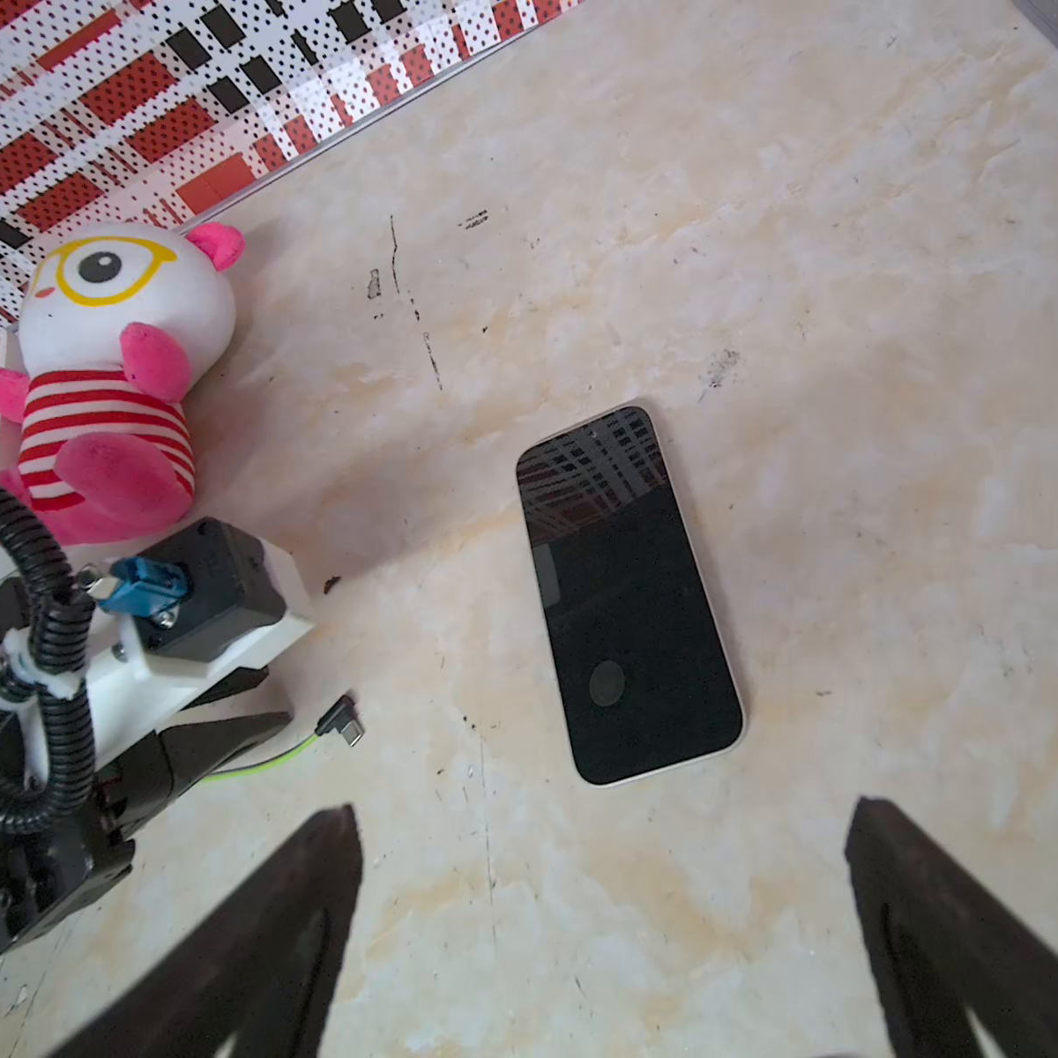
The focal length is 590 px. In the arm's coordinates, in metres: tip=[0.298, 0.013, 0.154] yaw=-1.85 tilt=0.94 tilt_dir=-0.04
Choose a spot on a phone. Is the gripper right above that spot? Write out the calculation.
Phone: at (645, 681)
Spot straight below the gripper: (720, 835)
Offset right in the picture ≈ -0.025 m
Offset up in the picture ≈ 0.053 m
Picture right, in the arm's axes = (cos(yaw), sin(yaw)) = (cos(-1.85), sin(-1.85)) = (-0.276, -0.961)
Picture up, in the arm's axes = (-sin(yaw), cos(yaw)) = (0.961, -0.276)
Move = offset right × picture right + offset up × picture up = -0.025 × (-0.276, -0.961) + 0.053 × (0.961, -0.276) = (0.058, 0.009) m
Goal = tip + move = (0.298, 0.013) + (0.058, 0.009) = (0.356, 0.022) m
Length of the move = √(0.058² + 0.009²) = 0.059 m
Lined up (within 0.02 m)? 0.059 ≥ 0.02, so no
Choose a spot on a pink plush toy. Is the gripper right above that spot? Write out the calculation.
Pink plush toy: at (128, 317)
Spot straight below the gripper: (720, 835)
Offset right in the picture ≈ -0.297 m
Offset up in the picture ≈ 0.239 m
Picture right, in the arm's axes = (cos(yaw), sin(yaw)) = (cos(-1.85), sin(-1.85)) = (-0.276, -0.961)
Picture up, in the arm's axes = (-sin(yaw), cos(yaw)) = (0.961, -0.276)
Move = offset right × picture right + offset up × picture up = -0.297 × (-0.276, -0.961) + 0.239 × (0.961, -0.276) = (0.312, 0.219) m
Goal = tip + move = (0.298, 0.013) + (0.312, 0.219) = (0.610, 0.232) m
Length of the move = √(0.312² + 0.219²) = 0.381 m
Lined up (within 0.02 m)? 0.381 ≥ 0.02, so no
